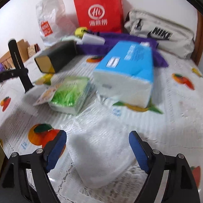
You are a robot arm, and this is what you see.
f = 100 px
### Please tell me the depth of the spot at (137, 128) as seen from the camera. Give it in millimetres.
roughly 128 mm

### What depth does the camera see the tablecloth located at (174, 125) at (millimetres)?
roughly 122 mm

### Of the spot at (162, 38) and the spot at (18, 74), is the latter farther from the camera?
no

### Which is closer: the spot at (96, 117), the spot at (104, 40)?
the spot at (96, 117)

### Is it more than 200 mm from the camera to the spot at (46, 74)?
yes

